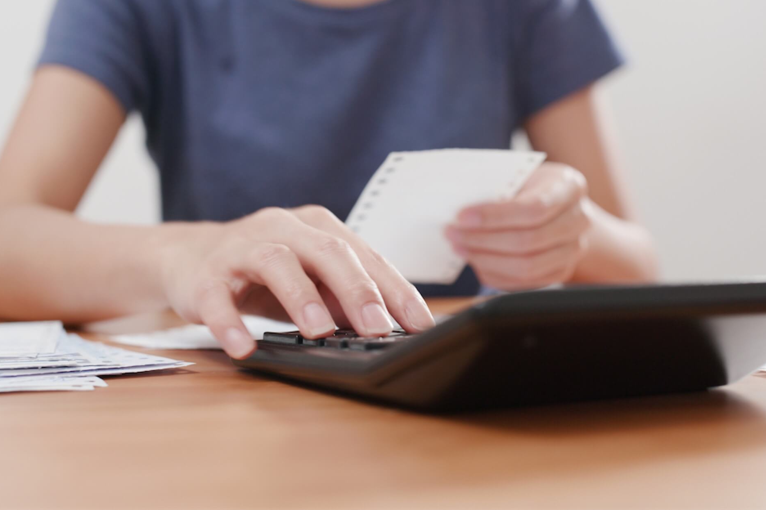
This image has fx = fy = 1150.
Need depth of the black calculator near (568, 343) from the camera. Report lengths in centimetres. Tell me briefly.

The distance between the lens and the black calculator near (568, 343) is 29.0 cm.

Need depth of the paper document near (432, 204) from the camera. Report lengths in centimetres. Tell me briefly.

The distance between the lens and the paper document near (432, 204) is 50.0 cm.

